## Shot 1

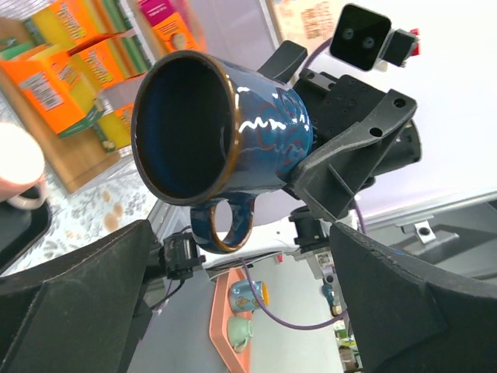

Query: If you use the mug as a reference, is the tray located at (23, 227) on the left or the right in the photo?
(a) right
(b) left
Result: (b) left
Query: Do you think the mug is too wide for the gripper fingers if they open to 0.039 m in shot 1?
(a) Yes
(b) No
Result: (a) Yes
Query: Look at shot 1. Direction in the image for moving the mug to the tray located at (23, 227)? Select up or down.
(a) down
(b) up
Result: (a) down
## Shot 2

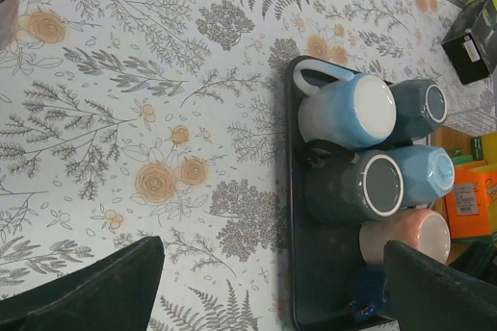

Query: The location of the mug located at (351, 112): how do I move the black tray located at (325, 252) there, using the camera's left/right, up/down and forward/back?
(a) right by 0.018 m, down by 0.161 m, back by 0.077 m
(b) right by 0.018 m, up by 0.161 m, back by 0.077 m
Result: (b) right by 0.018 m, up by 0.161 m, back by 0.077 m
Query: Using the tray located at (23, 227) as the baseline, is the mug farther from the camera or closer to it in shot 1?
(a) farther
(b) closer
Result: (b) closer
